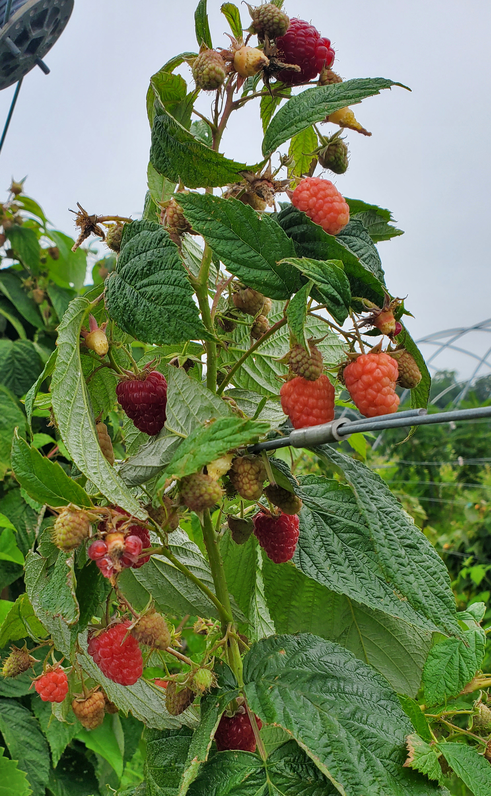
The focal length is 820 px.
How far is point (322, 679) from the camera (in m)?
0.30
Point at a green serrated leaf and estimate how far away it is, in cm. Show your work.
Position in the image: (83, 413)
Opposite edges: (70, 303), (111, 502)
Size in the image = sqrt((111 - 70)^2 + (502 - 303)^2) = 203 px
Actual size: about 7.2 cm
Depth = focal length * actual size / size in the image = 820 * 7.2 / 203 = 29.1 cm
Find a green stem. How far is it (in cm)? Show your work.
Position in the image: (220, 591)
Opposite edges: (204, 510), (241, 685)
Size in the image = sqrt((241 - 204)^2 + (685 - 510)^2) = 179 px
Actual size: about 7.1 cm
Depth = focal length * actual size / size in the image = 820 * 7.1 / 179 = 32.5 cm
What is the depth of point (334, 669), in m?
0.31
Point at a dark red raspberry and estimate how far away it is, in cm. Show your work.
Position in the image: (303, 52)
Opposite edges: (301, 82), (304, 19)
Size in the image = sqrt((304 - 301)^2 + (82 - 19)^2) = 63 px
Actual size: about 2.4 cm
Depth = focal length * actual size / size in the image = 820 * 2.4 / 63 = 31.2 cm
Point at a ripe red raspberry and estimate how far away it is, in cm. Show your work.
Position in the image: (372, 384)
Opposite edges: (366, 353), (379, 414)
Size in the image = sqrt((379 - 366)^2 + (414 - 353)^2) = 62 px
Actual size: about 2.1 cm
Depth = focal length * actual size / size in the image = 820 * 2.1 / 62 = 27.8 cm
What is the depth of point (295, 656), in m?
0.31
